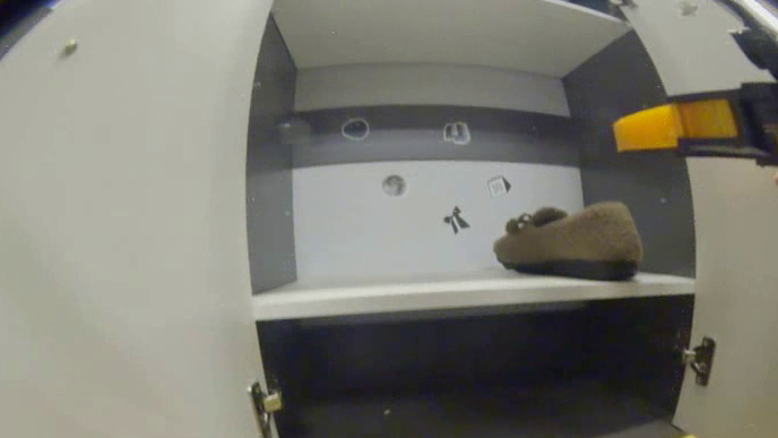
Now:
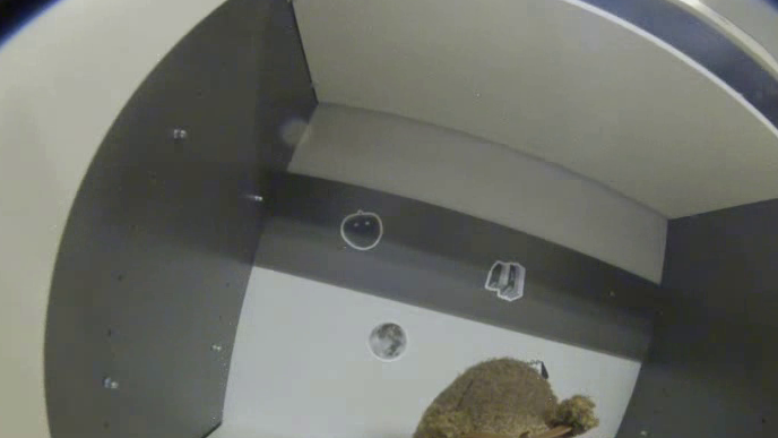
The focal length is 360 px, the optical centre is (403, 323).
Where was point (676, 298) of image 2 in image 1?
[584, 123]
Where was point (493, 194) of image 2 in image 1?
[428, 90]
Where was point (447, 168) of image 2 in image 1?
[394, 83]
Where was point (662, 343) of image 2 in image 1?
[587, 153]
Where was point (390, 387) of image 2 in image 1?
[406, 213]
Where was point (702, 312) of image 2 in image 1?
[598, 120]
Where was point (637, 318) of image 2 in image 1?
[561, 142]
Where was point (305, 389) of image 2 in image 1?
[353, 229]
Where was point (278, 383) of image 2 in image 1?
[334, 230]
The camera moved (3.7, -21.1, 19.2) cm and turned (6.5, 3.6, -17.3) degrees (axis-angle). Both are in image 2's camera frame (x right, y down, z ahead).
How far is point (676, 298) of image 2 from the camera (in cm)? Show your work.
In image 1: (584, 123)
Lens distortion: too large to triangulate
Depth by eye ≈ 37.5 cm
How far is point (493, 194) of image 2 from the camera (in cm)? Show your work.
In image 1: (428, 90)
Lens distortion: too large to triangulate
Depth by eye ≈ 37.7 cm
